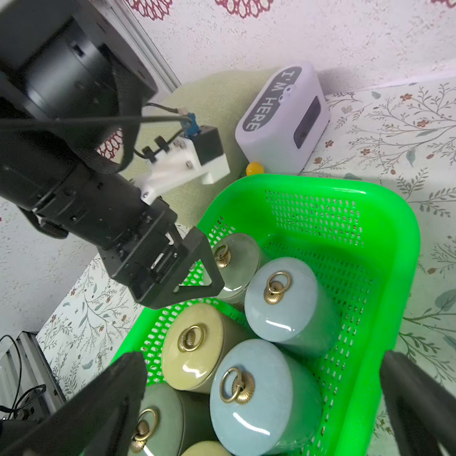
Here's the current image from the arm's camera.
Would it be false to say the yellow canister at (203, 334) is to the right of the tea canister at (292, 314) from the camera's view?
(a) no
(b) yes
(b) yes
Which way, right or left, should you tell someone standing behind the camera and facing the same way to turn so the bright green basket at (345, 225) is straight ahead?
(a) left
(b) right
(b) right
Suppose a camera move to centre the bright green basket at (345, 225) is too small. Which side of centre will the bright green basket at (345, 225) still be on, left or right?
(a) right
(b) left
(a) right
